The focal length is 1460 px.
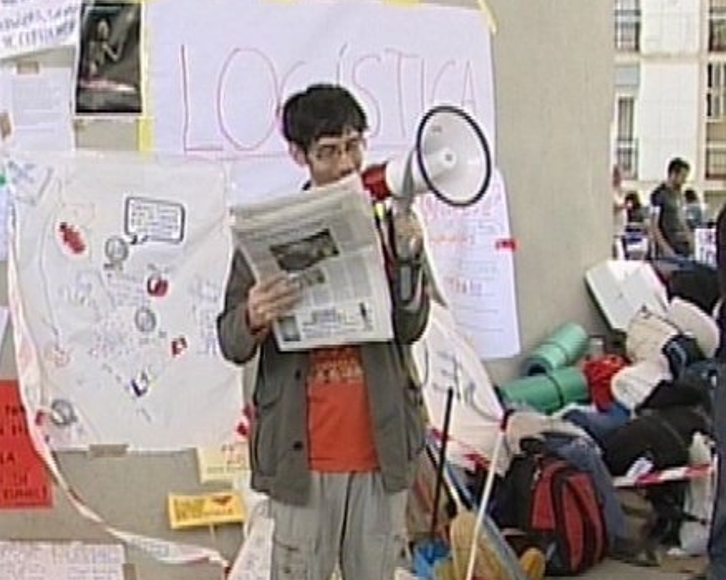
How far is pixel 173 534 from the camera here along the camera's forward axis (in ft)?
16.8

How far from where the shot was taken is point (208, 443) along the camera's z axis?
521 cm

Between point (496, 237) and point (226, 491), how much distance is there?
1.59 m

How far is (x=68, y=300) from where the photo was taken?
5012 mm

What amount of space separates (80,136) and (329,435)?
82.6 inches

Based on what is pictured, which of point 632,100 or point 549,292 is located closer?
point 549,292

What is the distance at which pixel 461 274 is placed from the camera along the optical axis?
19.3 ft

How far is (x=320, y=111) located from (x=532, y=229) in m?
3.06

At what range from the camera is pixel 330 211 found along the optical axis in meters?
3.03

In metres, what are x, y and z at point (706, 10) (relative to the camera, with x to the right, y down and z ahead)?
(5.68, -4.61, 24.33)

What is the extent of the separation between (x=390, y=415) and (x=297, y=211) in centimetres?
54

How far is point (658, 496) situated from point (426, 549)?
42.7 inches

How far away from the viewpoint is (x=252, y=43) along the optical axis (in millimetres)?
5198

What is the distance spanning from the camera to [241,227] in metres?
3.08

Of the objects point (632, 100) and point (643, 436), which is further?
point (632, 100)

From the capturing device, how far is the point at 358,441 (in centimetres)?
327

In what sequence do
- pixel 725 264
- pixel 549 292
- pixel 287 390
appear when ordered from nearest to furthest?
pixel 287 390
pixel 725 264
pixel 549 292

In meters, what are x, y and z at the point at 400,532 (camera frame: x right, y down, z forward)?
(0.09, 0.57, 3.39)

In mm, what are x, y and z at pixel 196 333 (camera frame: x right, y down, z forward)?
(-592, 156, 5170)

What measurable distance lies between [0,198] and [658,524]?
107 inches

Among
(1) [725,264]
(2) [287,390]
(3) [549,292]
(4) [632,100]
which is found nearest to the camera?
(2) [287,390]

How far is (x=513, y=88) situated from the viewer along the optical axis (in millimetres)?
5929
